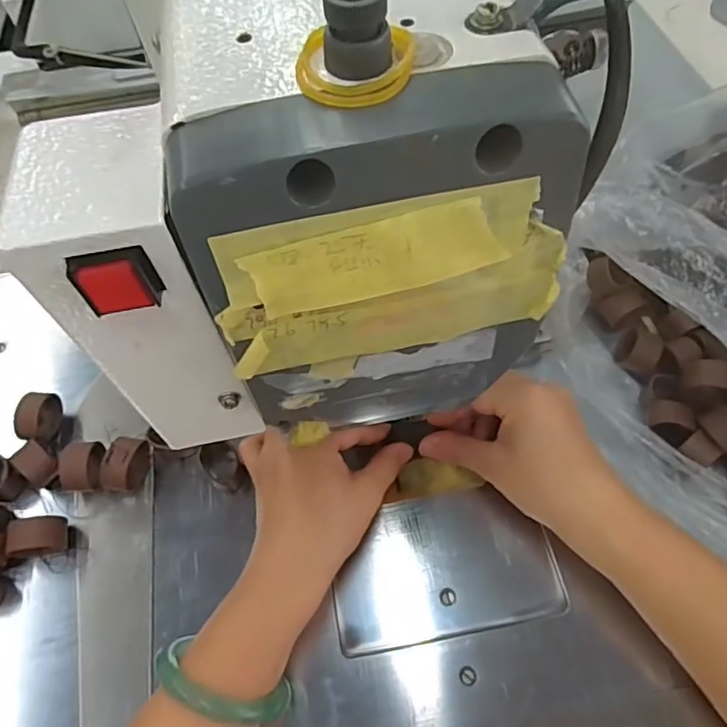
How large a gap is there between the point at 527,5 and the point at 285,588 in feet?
0.85

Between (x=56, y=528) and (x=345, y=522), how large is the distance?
183 mm

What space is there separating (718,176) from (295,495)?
0.34m

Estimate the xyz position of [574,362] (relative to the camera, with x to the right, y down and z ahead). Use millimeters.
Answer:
(138, -1, 357)

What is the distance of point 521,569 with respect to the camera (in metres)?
0.32

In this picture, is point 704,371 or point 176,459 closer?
point 704,371

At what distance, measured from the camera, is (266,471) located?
311 millimetres

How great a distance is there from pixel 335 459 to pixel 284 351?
13.4 cm

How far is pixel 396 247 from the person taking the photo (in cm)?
15.2

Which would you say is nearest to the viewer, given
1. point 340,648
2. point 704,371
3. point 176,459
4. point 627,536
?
point 627,536

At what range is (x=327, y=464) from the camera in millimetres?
293

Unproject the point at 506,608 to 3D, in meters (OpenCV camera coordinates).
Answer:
(0.082, 0.140, 0.313)

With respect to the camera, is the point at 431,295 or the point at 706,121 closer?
the point at 431,295

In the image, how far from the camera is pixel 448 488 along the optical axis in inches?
13.60

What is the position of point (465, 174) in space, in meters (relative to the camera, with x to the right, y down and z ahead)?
(0.026, -0.048, 0.140)

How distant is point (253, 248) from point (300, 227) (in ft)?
0.04

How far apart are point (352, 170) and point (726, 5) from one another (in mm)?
502

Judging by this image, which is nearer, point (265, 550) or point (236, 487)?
point (265, 550)

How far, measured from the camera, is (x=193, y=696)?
0.25 meters

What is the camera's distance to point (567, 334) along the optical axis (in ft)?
1.22

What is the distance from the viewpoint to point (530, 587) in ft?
1.03

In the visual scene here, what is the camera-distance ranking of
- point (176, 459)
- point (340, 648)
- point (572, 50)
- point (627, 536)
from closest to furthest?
point (572, 50), point (627, 536), point (340, 648), point (176, 459)

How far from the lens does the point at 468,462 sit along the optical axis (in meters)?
0.33
